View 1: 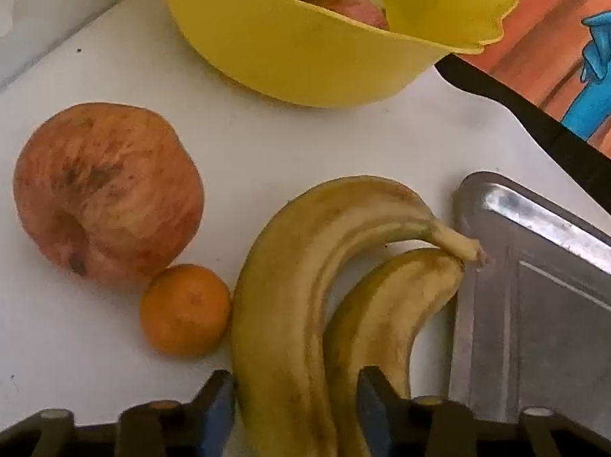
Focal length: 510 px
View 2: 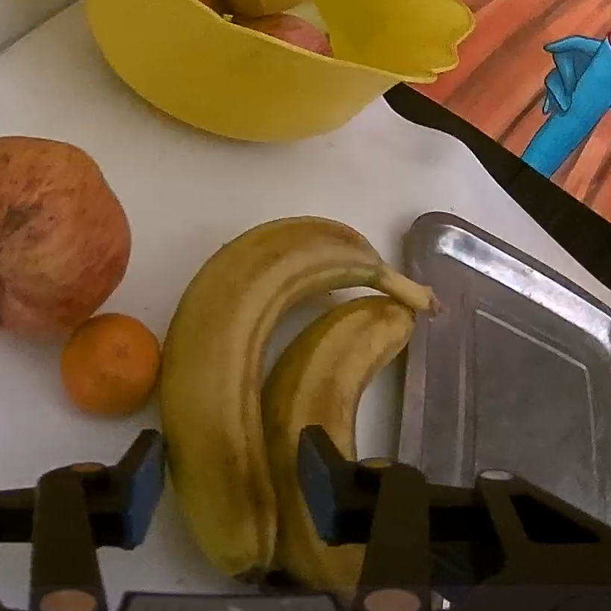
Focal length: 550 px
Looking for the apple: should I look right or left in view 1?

Left.

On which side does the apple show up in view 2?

Left.

